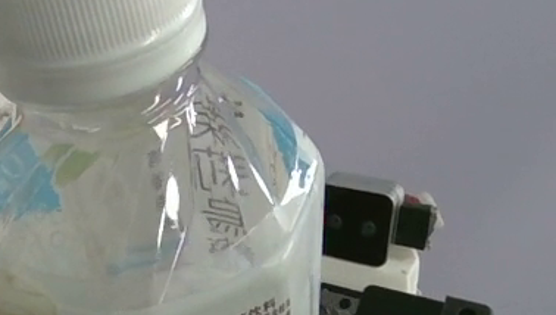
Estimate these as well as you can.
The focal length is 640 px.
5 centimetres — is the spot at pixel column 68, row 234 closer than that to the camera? no
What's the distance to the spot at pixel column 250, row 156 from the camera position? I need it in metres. 0.10 metres
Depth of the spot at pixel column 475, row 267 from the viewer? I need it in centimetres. 75 centimetres
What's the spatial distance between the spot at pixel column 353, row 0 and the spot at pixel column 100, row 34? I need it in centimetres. 74 centimetres
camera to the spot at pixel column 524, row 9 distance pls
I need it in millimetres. 749 millimetres
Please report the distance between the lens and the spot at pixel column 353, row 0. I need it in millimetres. 793 millimetres
